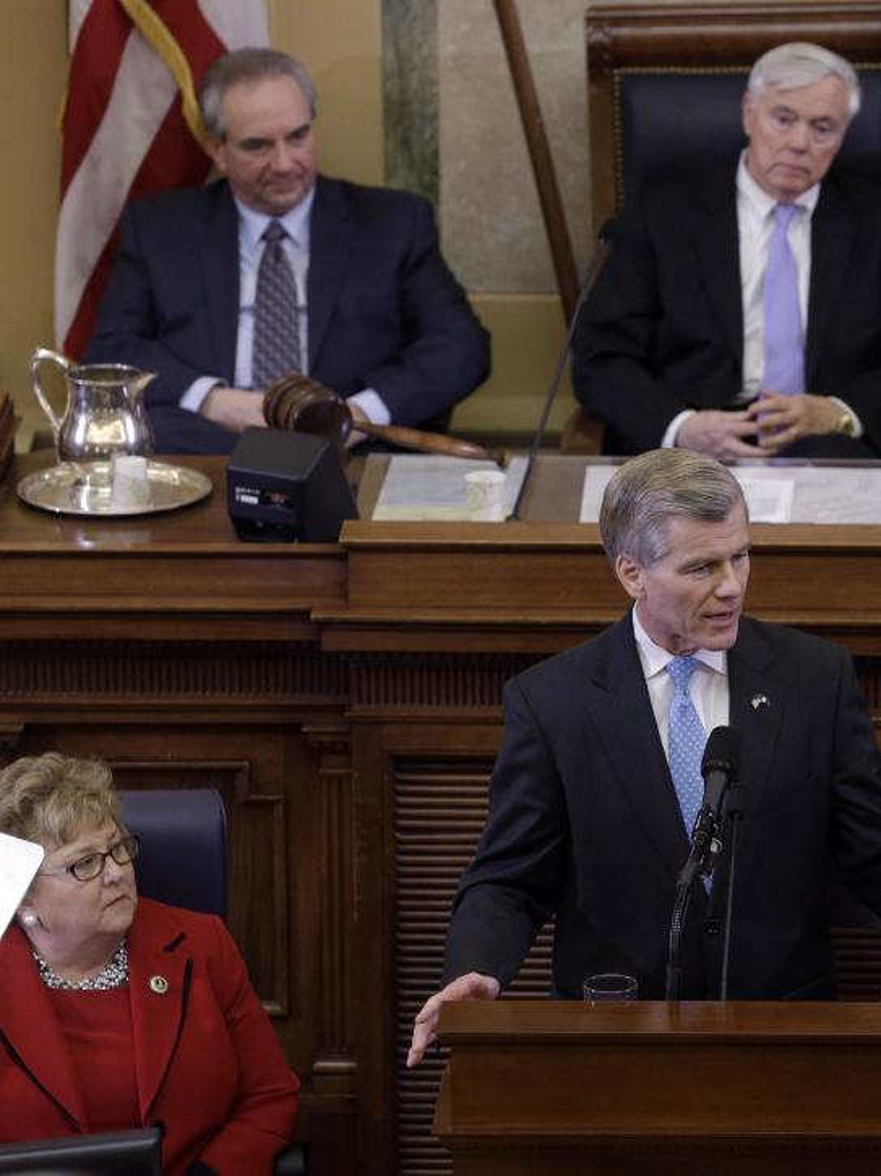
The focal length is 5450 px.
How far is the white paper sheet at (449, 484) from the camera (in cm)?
910.2
